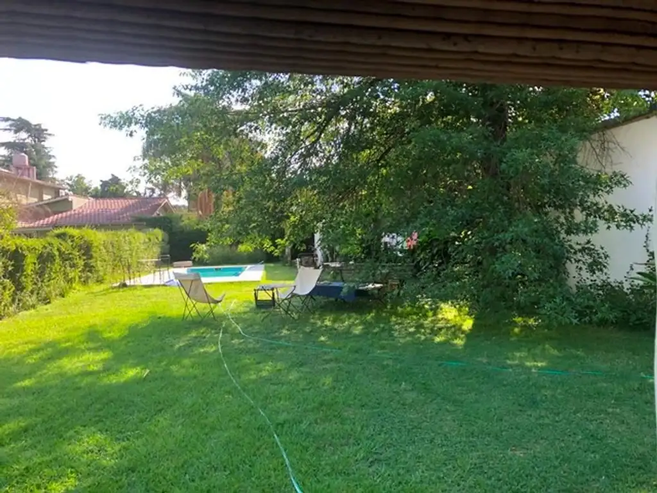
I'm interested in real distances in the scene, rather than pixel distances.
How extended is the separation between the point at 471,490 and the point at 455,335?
4099mm

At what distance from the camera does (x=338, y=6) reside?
73.6 inches

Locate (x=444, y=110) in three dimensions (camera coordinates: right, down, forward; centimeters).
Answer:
(167, -195, 709)

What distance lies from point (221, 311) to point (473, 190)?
197 inches

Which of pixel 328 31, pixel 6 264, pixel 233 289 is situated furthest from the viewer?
pixel 233 289

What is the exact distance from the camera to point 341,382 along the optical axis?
4754 millimetres

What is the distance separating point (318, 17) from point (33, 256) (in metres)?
9.71

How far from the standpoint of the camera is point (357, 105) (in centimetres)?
732

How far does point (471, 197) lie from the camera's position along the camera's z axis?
6.41 metres

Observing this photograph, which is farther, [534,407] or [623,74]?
[534,407]

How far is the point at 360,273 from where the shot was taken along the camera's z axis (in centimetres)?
772

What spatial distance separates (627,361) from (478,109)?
11.6 ft

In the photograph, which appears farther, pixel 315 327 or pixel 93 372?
pixel 315 327

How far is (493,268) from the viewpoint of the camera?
6070 mm

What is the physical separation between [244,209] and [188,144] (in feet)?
4.39

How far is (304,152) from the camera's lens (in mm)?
7730

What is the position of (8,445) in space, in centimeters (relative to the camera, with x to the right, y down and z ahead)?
(-227, 141, 350)

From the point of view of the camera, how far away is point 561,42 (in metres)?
2.19

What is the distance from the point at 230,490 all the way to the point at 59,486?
1.05 metres

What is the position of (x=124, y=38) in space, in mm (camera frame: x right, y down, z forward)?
(-801, -817, 1937)

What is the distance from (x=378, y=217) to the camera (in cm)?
731

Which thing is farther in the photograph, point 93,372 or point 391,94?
point 391,94

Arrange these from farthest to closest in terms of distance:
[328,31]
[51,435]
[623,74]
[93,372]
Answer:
[93,372], [51,435], [623,74], [328,31]
